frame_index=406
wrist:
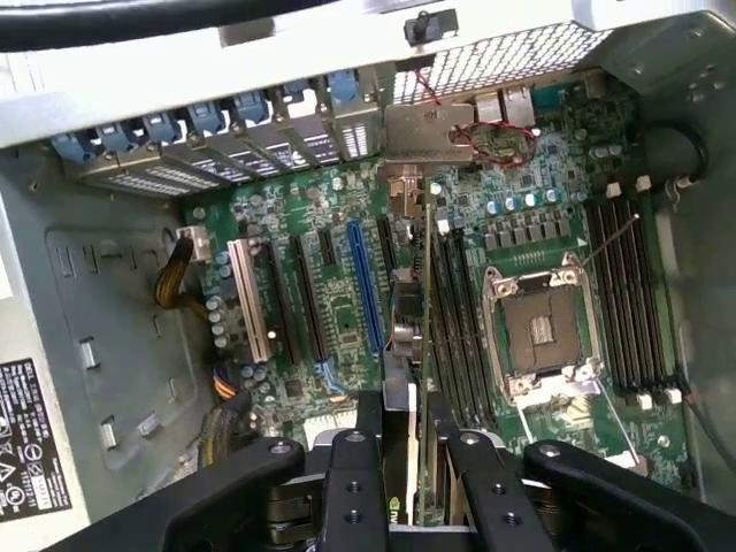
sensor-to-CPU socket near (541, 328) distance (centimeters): 32
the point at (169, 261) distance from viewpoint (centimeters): 26
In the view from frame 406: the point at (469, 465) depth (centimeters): 10
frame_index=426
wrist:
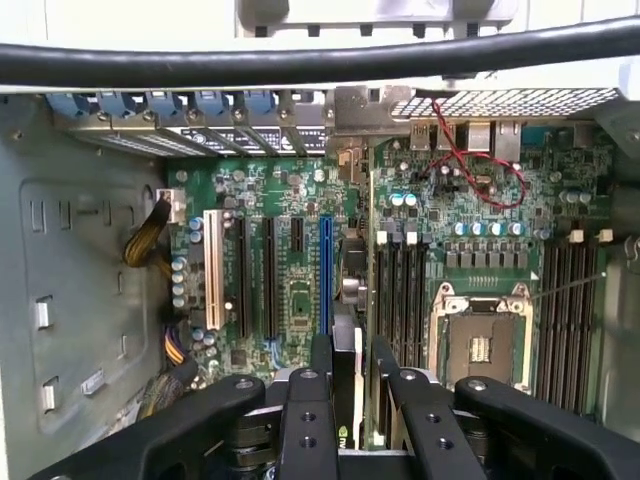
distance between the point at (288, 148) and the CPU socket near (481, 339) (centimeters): 20
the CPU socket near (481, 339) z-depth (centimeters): 29
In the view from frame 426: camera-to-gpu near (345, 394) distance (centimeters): 14
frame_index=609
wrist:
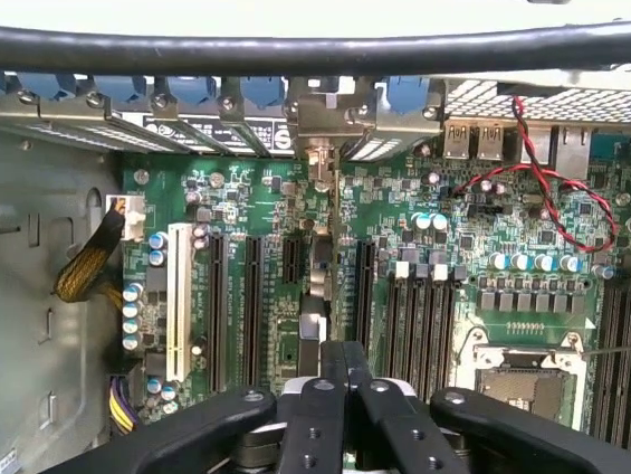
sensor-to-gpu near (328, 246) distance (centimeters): 19
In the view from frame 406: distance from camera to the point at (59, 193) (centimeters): 20
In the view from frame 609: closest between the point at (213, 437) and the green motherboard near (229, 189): point at (213, 437)
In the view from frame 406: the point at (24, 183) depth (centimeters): 18
